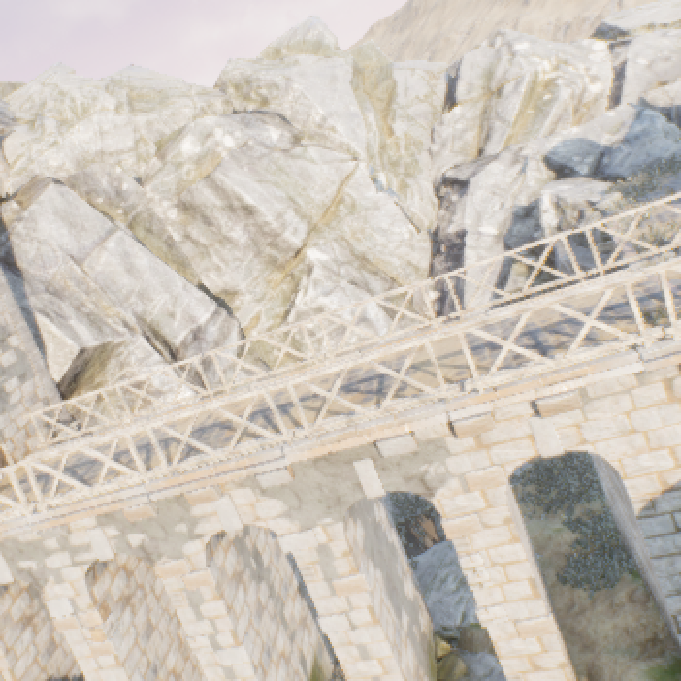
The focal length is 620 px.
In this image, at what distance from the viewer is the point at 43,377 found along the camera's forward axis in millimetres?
19055

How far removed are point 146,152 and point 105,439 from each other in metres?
19.7

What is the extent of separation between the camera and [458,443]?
37.7ft

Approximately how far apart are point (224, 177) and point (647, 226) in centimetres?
1664

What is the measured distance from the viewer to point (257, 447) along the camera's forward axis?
38.3 ft

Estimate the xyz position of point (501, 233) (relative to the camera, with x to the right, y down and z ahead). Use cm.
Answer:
(638, -448, 2635)

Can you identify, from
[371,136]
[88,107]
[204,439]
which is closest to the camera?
[204,439]

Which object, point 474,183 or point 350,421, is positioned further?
point 474,183

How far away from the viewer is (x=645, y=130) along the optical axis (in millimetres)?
25590

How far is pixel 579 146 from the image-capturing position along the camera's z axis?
1039 inches

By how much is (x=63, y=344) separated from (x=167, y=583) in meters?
10.7

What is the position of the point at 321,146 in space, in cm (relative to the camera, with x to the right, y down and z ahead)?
(-100, -930, 2900)

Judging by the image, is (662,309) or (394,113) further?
(394,113)

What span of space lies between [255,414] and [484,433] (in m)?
5.13

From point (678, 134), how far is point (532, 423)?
63.2ft

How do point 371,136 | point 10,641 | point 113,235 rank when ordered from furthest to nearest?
1. point 371,136
2. point 113,235
3. point 10,641

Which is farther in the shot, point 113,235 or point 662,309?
point 113,235

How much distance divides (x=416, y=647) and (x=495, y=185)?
1882cm

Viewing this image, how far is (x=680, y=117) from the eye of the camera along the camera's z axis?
27537mm

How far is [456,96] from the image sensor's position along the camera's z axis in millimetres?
30886

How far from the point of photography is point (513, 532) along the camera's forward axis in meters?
11.9

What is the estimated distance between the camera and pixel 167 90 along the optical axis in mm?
31206

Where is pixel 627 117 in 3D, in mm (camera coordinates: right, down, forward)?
(11351, -9126, 26354)
